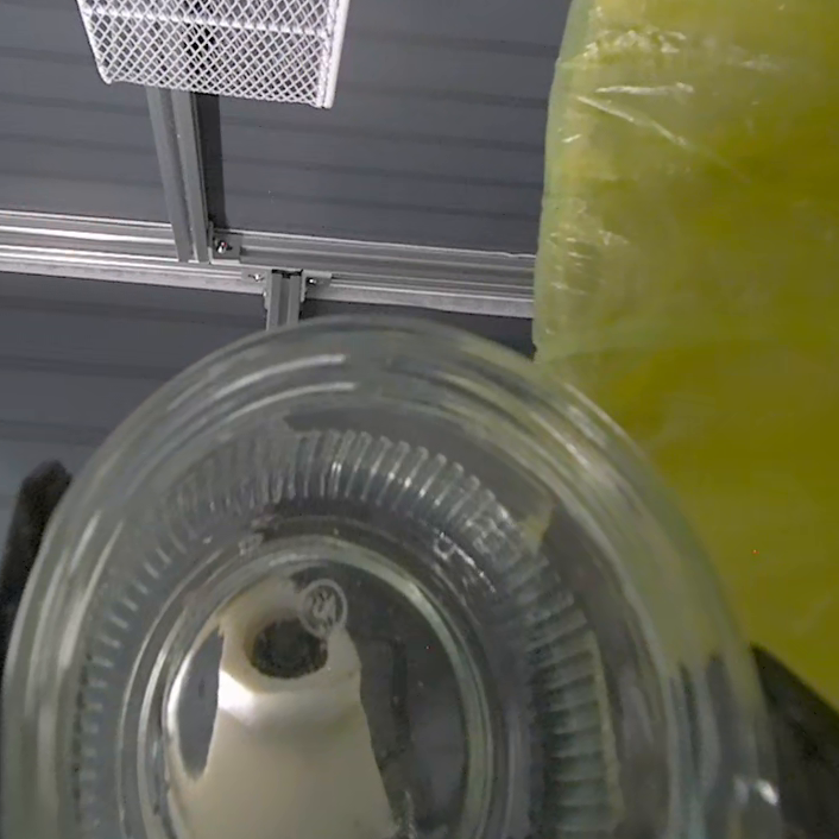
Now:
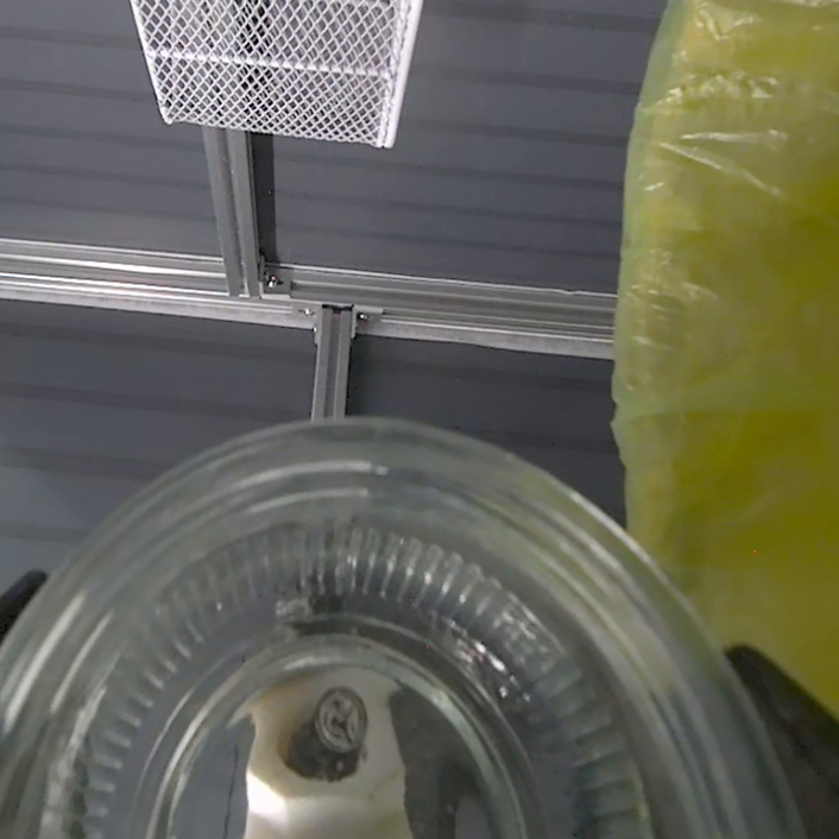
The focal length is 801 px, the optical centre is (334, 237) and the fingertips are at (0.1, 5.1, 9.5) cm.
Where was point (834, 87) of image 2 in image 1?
[737, 41]
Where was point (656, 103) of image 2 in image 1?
[574, 58]
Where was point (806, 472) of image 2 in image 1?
[706, 404]
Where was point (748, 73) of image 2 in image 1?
[658, 28]
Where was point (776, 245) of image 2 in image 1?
[683, 193]
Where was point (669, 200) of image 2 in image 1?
[586, 151]
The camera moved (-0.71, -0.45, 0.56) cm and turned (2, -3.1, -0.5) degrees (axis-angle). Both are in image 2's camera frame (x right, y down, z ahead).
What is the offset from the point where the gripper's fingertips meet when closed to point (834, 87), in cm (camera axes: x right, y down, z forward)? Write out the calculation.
In image 1: (737, 41)
Lens distortion: small
With the camera's turn undone = (737, 41) rotated by (-2, 3.1, 0.5) degrees = (791, 69)
Parallax in x = 791 - 834 = -43 px
Pixels from centre = 791 - 334 = 457 px
Depth = (focal length * move right - pixels from centre * move ahead) / parallax = (801 * (-0.71) - 457 * 0.56) / (-43) = (-568.71 - 255.92) / (-43) = -824.63 / (-43) = 19.2 cm
Right of the camera ≈ 12.0 cm
Down from the camera ≈ -3.4 cm
From the fingertips = (right, down, depth) - fingertips = (12.0, -3.4, 19.2) - (0.1, 5.1, 9.5) = (11.9, -8.5, 9.7) cm
Would closing now pinch that exact spot? no
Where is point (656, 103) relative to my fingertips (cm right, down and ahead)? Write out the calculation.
In image 1: (574, 58)
Lens distortion: small
With the camera's turn undone = (574, 58) rotated by (-2, 3.1, 0.5) degrees = (622, 87)
Parallax in x = 622 - 656 = -34 px
Pixels from centre = 622 - 334 = 288 px
Depth = (focal length * move right - pixels from centre * move ahead) / parallax = (801 * (-0.71) - 288 * 0.56) / (-34) = (-568.71 - 161.28) / (-34) = -729.99 / (-34) = 21.5 cm
Right of the camera ≈ 8.7 cm
Down from the camera ≈ -3.4 cm
From the fingertips = (right, down, depth) - fingertips = (8.7, -3.4, 21.5) - (0.1, 5.1, 9.5) = (8.6, -8.5, 12.0) cm
Would closing now pinch that exact spot? no
